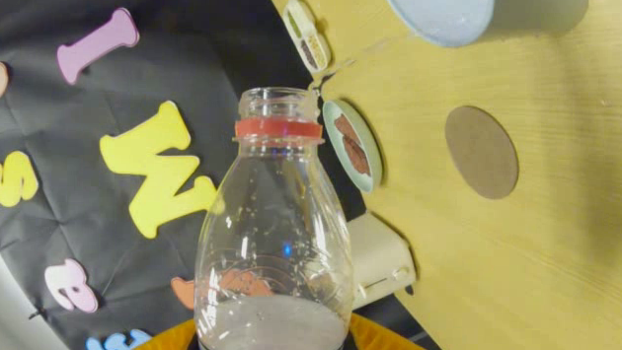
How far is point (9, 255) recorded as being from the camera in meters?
0.840

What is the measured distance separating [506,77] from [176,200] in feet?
2.749

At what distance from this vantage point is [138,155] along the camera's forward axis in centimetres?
81.4

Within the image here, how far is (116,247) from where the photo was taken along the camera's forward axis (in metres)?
0.857

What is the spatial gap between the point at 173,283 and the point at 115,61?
798 mm

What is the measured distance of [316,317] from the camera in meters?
0.095

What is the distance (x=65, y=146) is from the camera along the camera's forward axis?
79.9 cm

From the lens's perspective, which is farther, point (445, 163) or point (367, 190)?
point (367, 190)

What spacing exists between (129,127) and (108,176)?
187 mm

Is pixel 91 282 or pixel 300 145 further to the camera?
pixel 91 282

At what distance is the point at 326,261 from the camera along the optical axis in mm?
100

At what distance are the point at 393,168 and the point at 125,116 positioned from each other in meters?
0.730

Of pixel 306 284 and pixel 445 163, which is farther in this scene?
pixel 445 163

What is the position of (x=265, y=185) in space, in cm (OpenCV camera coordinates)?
(-1.4, 0.4, 10.1)

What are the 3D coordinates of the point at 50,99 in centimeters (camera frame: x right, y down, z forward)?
(-81.8, -30.1, 76.5)

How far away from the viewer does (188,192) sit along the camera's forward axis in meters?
0.833

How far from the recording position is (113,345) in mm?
915

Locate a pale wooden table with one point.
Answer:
(573, 238)
